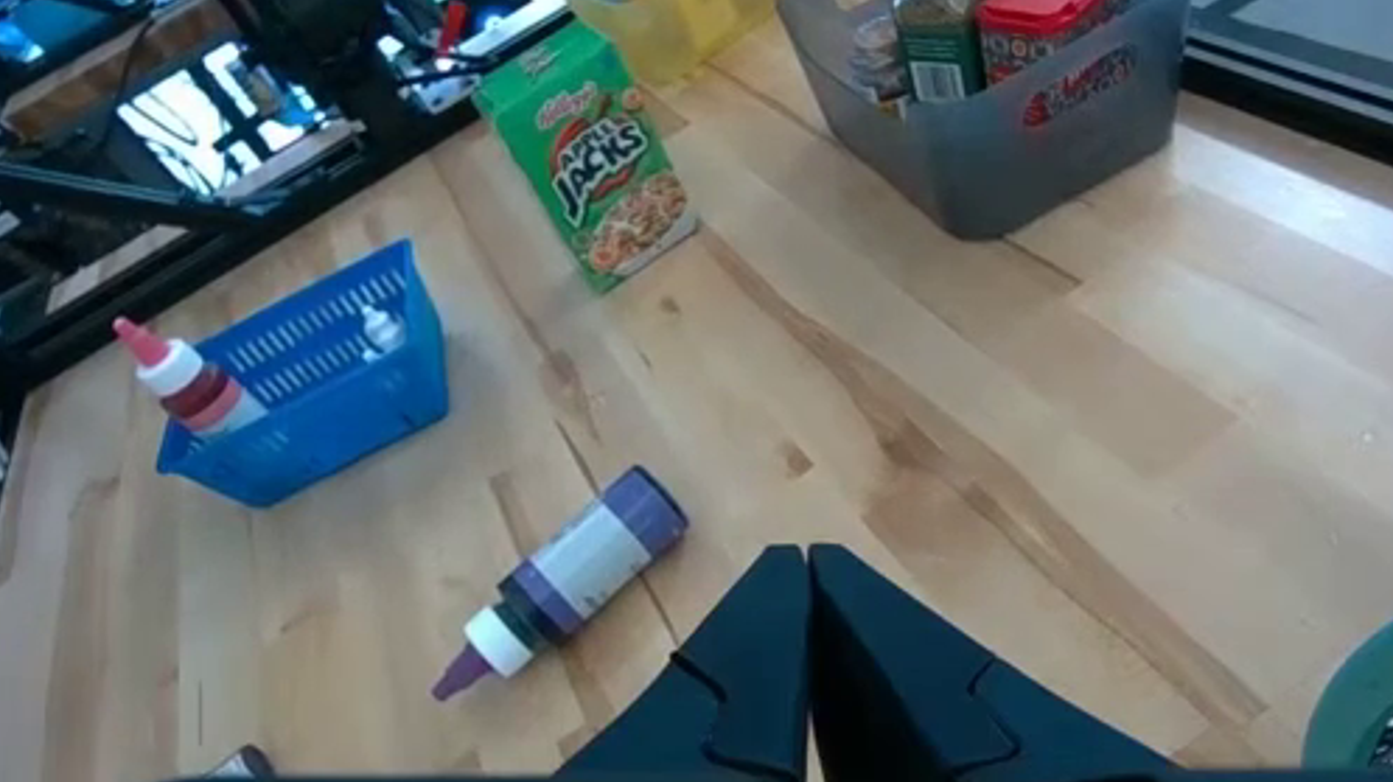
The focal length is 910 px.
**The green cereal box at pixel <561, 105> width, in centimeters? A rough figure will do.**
About 7 centimeters.

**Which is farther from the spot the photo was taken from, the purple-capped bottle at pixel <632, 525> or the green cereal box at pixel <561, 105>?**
The green cereal box sits farther back.

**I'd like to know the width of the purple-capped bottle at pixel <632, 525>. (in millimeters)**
Maybe 34 millimeters.

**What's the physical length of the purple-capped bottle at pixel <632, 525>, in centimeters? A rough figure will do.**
Around 12 centimeters, longest side.

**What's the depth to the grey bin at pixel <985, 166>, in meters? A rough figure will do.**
Somewhere near 0.40 meters.

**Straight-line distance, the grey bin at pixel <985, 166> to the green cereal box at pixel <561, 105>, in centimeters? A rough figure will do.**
I get 21 centimeters.

